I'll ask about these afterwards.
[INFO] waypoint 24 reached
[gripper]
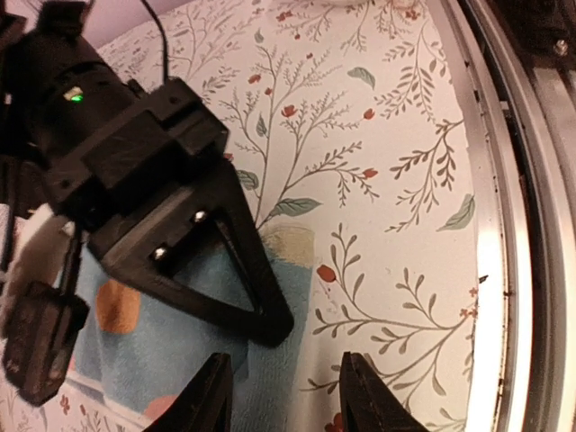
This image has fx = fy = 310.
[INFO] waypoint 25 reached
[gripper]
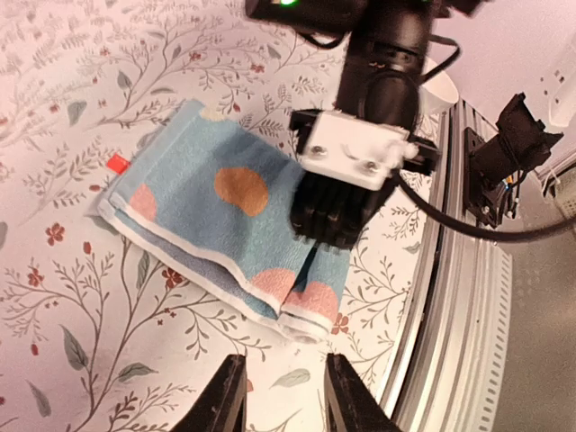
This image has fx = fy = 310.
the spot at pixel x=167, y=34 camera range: 12 inches
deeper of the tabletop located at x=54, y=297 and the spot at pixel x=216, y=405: the tabletop located at x=54, y=297
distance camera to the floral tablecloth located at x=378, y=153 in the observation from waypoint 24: 7 inches
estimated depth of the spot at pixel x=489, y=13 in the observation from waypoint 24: 7 inches
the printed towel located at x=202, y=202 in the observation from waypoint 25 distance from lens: 9 inches
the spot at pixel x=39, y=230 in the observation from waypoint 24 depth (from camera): 4 inches
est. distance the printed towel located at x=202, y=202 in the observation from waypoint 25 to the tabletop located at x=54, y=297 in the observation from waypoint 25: 5 inches
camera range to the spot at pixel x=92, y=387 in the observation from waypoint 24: 6 inches
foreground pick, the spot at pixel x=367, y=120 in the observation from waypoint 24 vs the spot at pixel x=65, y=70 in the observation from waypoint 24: the spot at pixel x=65, y=70 in the observation from waypoint 24
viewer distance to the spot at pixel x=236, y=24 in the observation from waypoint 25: 15 inches
